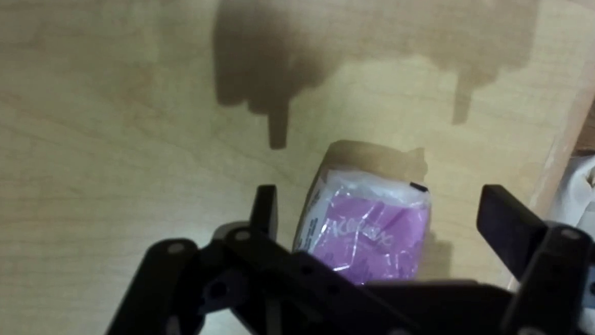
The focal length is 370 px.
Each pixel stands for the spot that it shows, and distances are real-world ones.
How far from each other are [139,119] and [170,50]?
0.04 meters

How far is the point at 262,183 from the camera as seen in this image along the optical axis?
0.20 metres

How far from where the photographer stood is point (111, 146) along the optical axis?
0.18 metres

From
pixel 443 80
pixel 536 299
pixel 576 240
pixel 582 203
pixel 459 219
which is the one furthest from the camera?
pixel 582 203

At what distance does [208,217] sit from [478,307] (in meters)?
0.14

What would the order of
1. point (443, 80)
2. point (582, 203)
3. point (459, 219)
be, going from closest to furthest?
point (443, 80) < point (459, 219) < point (582, 203)

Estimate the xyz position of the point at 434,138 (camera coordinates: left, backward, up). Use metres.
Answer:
(-0.074, -0.201, 0.016)

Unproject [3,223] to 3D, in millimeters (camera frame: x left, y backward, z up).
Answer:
(142, -186, -27)

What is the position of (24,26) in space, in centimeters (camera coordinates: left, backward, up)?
(11.5, -16.2, 6.0)

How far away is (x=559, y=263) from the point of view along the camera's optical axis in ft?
0.30

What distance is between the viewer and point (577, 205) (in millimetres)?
319

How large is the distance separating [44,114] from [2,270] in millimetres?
85

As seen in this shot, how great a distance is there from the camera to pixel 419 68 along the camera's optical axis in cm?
18.9

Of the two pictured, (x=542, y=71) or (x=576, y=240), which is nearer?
(x=576, y=240)

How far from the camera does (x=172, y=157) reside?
0.19m

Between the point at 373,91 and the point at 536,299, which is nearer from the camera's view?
the point at 536,299

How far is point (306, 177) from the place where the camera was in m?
0.20

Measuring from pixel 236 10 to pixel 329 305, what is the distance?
0.457ft

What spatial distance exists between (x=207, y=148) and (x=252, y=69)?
4.5 centimetres

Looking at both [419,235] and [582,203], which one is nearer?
[419,235]

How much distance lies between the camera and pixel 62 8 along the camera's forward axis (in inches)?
6.37

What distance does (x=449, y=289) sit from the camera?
9.4 centimetres

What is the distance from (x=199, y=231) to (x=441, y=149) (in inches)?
5.43
